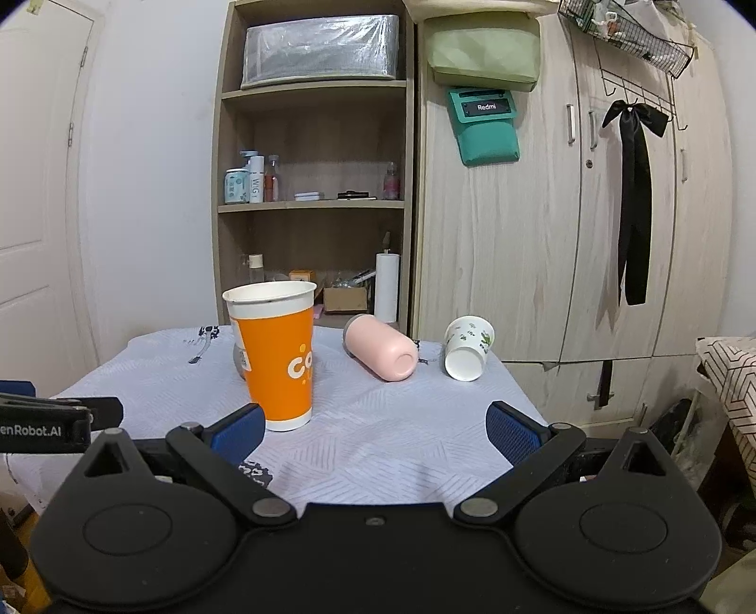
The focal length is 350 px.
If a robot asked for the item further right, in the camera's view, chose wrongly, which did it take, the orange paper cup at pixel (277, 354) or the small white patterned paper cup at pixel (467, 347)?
the orange paper cup
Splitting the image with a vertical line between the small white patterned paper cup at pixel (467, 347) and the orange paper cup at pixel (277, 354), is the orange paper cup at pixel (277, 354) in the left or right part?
left
